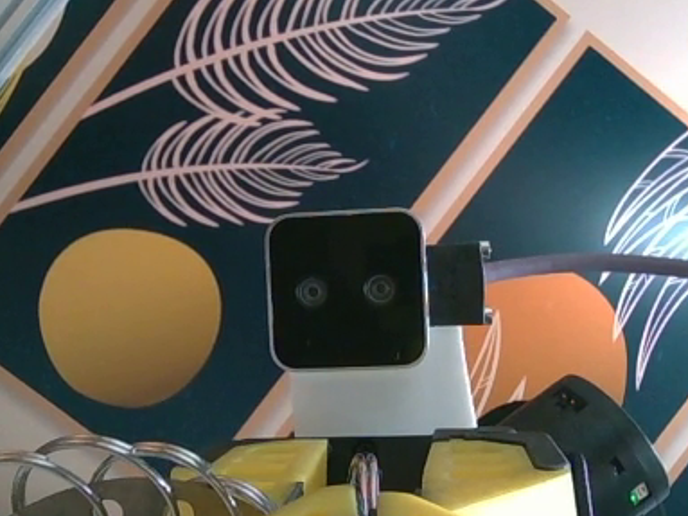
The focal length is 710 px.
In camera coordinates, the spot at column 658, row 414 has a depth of 28.6 in.
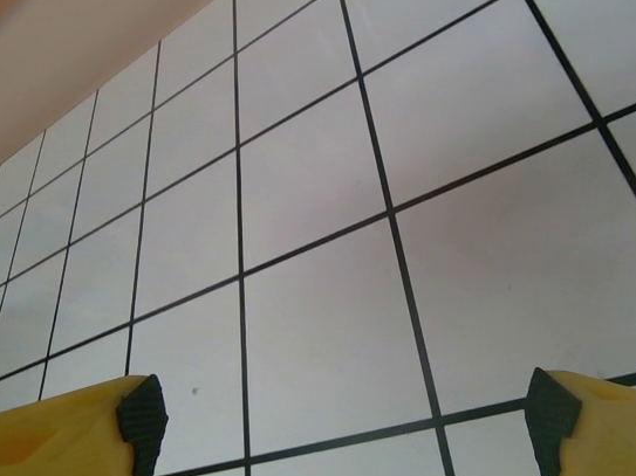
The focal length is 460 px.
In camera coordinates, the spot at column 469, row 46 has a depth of 9.6 in.
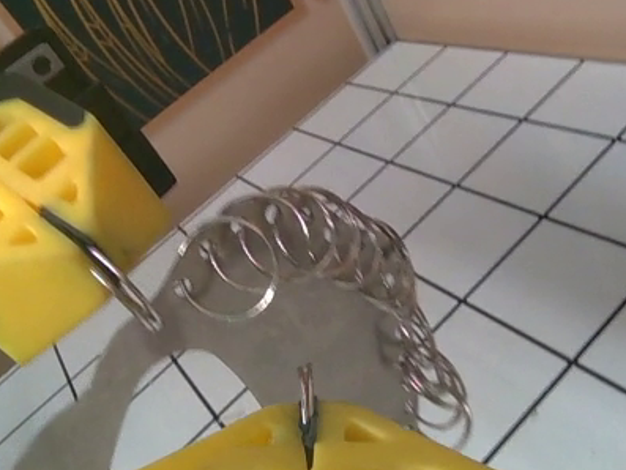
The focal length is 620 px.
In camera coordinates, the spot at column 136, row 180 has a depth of 5.8 in.
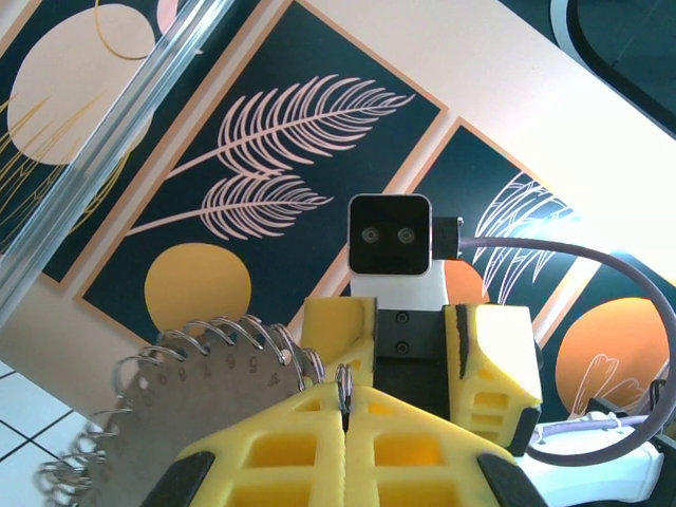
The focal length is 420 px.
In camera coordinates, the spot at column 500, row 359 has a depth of 4.8 in.
